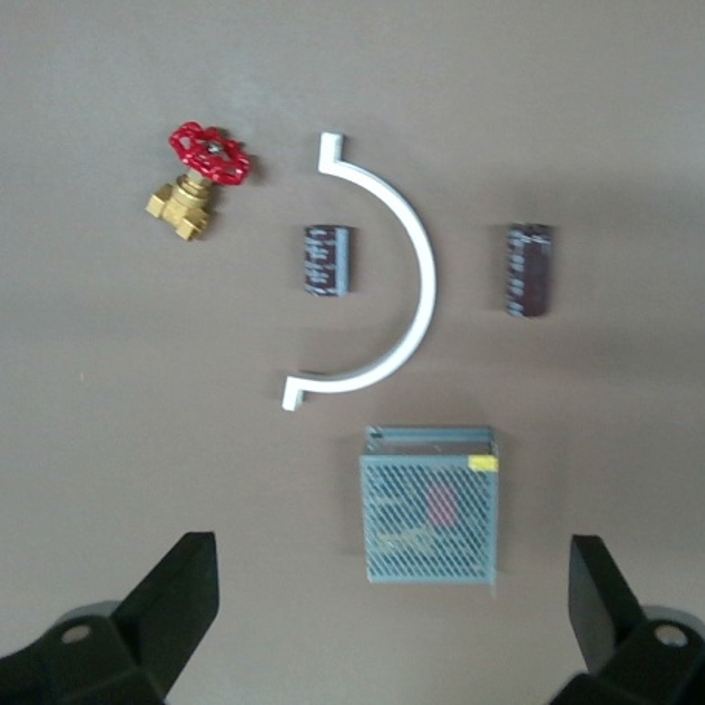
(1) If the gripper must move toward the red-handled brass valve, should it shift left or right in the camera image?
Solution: Left.
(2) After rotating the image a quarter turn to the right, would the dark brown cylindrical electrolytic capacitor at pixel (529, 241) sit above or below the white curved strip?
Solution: Below.
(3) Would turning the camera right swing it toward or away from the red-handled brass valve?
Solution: Away from.
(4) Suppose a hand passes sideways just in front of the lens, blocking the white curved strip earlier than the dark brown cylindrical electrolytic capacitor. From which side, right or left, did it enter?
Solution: Left.
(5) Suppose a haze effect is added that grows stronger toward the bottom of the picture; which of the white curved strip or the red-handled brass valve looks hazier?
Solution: The white curved strip.
